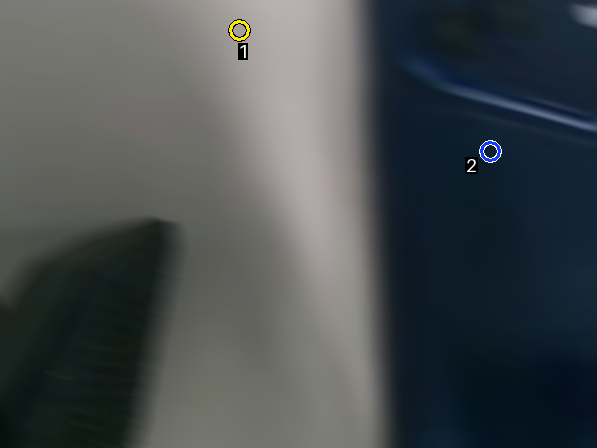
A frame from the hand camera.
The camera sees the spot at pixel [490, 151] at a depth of 0.13 metres.
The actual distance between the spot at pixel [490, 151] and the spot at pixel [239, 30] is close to 0.05 metres.
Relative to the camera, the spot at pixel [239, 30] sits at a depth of 0.13 metres.
